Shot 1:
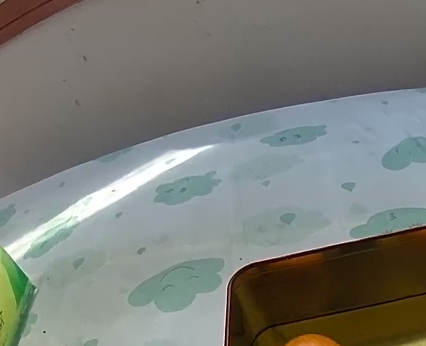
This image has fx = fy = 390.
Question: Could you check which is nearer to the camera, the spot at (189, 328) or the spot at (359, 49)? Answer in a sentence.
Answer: The spot at (189, 328) and the spot at (359, 49) differ in depth, and the closer of them is the spot at (189, 328).

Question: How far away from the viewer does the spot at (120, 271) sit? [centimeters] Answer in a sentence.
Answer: In this image, the depth of the spot at (120, 271) is roughly 28.4 centimetres.

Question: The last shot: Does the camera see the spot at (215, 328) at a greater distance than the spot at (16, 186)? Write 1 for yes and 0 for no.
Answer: 0

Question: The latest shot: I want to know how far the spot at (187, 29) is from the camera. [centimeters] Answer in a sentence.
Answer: From the look of it, the spot at (187, 29) is 54.4 centimetres from the camera.

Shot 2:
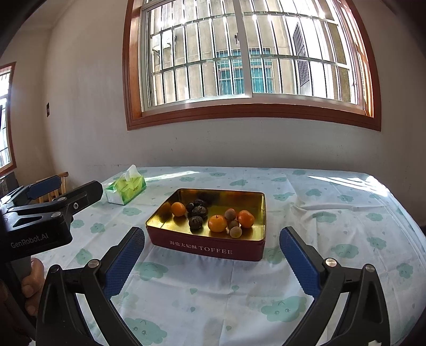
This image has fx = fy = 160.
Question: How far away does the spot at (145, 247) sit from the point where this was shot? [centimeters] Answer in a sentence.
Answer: The spot at (145, 247) lies at roughly 30.8 centimetres from the camera.

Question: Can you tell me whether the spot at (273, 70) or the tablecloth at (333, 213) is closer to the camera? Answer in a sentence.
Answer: Comparing how far the spot at (273, 70) and the tablecloth at (333, 213) are from the camera, the nearer is the tablecloth at (333, 213).

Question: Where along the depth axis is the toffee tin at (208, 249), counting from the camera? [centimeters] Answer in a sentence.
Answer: From the viewpoint of this photo, the toffee tin at (208, 249) is 27.5 centimetres away.

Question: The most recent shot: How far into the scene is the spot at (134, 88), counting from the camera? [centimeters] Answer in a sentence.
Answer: Along the camera's viewing axis, the spot at (134, 88) is 86.2 centimetres out.

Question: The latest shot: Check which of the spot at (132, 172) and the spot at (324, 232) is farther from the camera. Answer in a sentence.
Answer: Between the spot at (132, 172) and the spot at (324, 232), the object deeper in the scene is the spot at (132, 172).

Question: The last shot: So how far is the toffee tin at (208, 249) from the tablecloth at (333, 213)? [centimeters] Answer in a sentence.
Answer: In the real scene, the toffee tin at (208, 249) and the tablecloth at (333, 213) are separated by 33.8 centimetres, point to point.

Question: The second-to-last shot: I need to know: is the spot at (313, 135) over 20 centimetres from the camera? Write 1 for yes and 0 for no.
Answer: 1

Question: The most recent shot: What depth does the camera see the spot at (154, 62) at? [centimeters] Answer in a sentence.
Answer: The estimated depth of the spot at (154, 62) from the camera is 91.6 centimetres.

